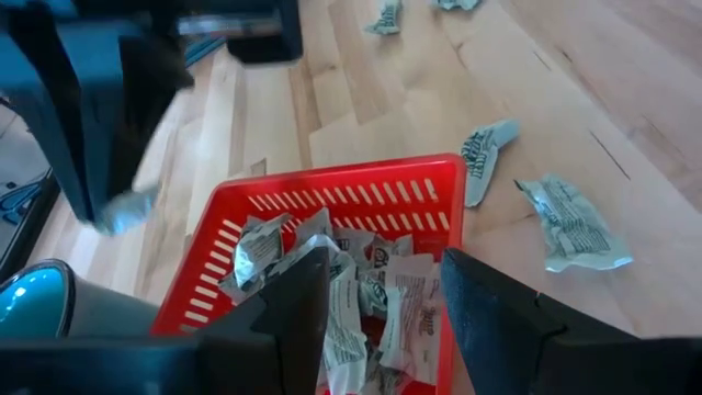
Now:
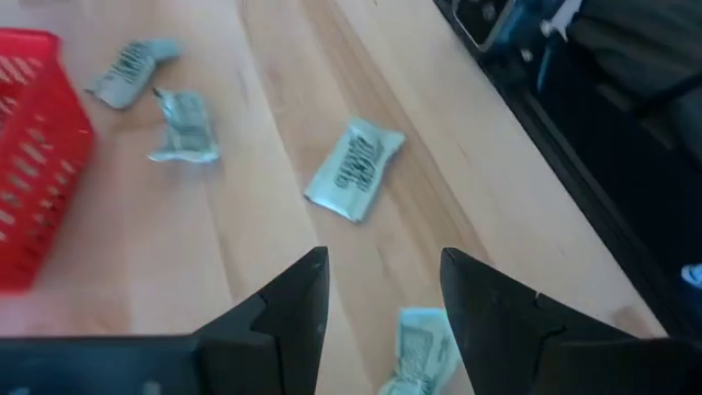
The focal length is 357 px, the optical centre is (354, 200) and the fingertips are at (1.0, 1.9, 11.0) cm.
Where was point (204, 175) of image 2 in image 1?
[603, 280]
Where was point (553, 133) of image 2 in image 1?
out of view
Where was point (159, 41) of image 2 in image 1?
[497, 126]
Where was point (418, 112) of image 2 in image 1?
out of view
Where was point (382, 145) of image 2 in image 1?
out of view
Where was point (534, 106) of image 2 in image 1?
out of view
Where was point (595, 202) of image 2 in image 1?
out of view
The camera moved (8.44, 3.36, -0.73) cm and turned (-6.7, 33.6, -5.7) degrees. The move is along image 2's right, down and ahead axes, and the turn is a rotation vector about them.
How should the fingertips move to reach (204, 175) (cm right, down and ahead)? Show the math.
Match in image 1: (603, 280)
Lens distortion: small
Corrected for the turn = (603, 280) rotated by (6.7, -33.6, 5.7) degrees = (355, 236)
Disparity in x = 355 - 204 = 151 px
Pixels from centre = 355 - 354 = 1 px
Depth = (focal length × move right - pixels from centre × move ahead) / disparity = (357 × 8.44 - 1 × (-0.73)) / 151 = (3013.08 - (-0.73)) / 151 = 3013.81 / 151 = 20.0 cm
Right of the camera = (x - centre x) × depth / focal length = (204 - 354) × 20.0 / 357 = -8.4 cm
Down from the camera = (y - centre y) × depth / focal length = (175 - 200) × 20.0 / 357 = -1.4 cm
From the fingertips = (right, down, depth) - fingertips = (-8.4, -1.4, 20.0) - (1.0, 1.9, 11.0) = (-9.4, -3.3, 9.0) cm
Between the fingers? no
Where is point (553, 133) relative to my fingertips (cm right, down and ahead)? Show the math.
Match in image 1: out of view, so can't triangulate
Estimated depth ≈ 21.7 cm
Right of the camera ≈ 12.2 cm
Down from the camera ≈ -4.2 cm
From the fingertips = (right, down, depth) - fingertips = (12.2, -4.2, 21.7) - (1.0, 1.9, 11.0) = (11.2, -6.1, 10.7) cm
Between the fingers? no
